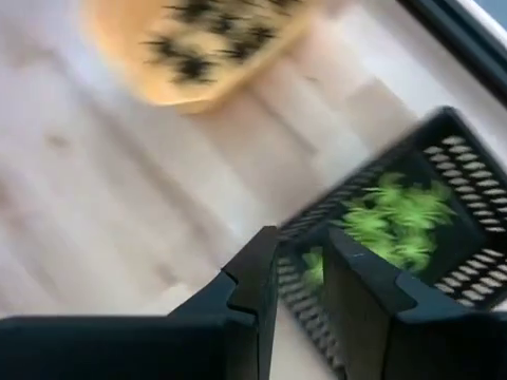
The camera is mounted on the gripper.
- Compute the displacement from the fingertips to the black tray at (x=499, y=246) in the end-effector frame.
- It's 0.14 m to the right, 0.06 m down and 0.11 m forward.
